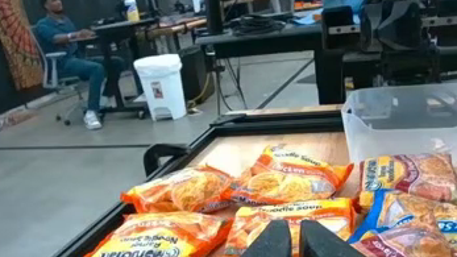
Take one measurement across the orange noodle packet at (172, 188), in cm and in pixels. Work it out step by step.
Actual size ≈ 12.9 cm
Edge pixels: (129, 189), (228, 188)
Size in pixels = √((228 - 129)² + (189 - 188)²) = 99 px
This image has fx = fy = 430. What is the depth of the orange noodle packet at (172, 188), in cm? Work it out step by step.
Depth = focal length × actual size / size in pixels = 430 × 12.9 / 99 = 56.0 cm
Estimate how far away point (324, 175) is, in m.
0.519
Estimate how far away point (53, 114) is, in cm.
522.0
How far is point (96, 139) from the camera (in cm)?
398.2
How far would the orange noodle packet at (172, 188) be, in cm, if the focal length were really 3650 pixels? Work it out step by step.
Depth = focal length × actual size / size in pixels = 3650 × 12.9 / 99 = 475.6 cm
